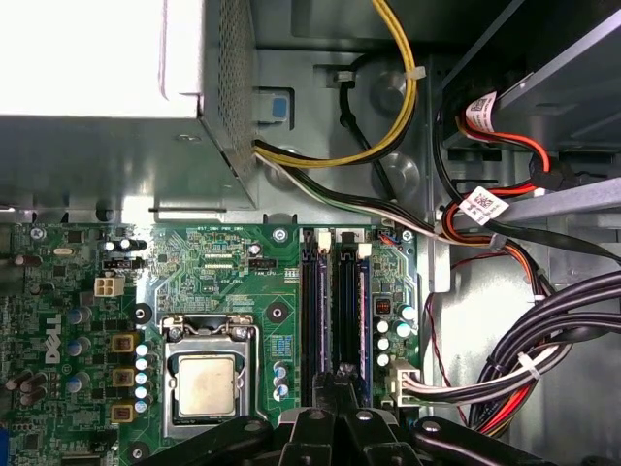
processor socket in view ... yes
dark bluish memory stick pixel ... column 348, row 311
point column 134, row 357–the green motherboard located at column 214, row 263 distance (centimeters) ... 7
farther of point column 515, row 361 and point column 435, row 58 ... point column 435, row 58
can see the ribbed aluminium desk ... no
